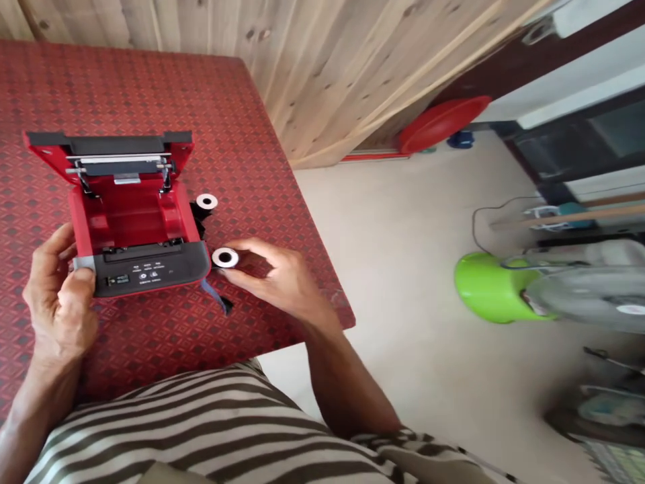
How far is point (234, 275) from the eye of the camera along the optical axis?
236mm

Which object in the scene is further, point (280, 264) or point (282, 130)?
point (282, 130)

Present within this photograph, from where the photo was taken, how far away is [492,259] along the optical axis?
233.7cm

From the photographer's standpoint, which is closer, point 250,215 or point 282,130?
point 250,215

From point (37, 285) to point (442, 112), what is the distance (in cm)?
220.6

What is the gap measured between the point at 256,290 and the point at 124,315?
6.84 inches

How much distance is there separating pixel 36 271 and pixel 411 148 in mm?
2277

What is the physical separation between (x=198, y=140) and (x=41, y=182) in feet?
0.860

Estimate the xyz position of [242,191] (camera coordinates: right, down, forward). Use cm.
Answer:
(-11.5, -11.1, 35.0)

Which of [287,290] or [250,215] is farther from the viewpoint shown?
[250,215]

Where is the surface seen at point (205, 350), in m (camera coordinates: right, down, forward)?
(-0.134, 0.190, 0.254)

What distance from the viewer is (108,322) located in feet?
0.594

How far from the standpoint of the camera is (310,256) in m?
0.406

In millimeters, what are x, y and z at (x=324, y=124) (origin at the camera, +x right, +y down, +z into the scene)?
(12, -656, 1051)

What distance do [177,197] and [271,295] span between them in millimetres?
177

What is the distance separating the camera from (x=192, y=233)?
0.199 meters

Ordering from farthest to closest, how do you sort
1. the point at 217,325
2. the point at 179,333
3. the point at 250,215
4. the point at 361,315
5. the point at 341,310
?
the point at 361,315 > the point at 341,310 > the point at 250,215 > the point at 217,325 > the point at 179,333

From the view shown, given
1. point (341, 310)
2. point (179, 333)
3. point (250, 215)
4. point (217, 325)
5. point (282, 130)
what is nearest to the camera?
point (179, 333)

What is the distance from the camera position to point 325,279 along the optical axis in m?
0.411

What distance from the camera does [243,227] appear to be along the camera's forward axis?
0.335 m

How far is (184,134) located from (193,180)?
0.577 feet

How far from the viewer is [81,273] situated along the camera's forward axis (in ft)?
0.353

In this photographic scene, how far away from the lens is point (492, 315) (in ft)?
7.208
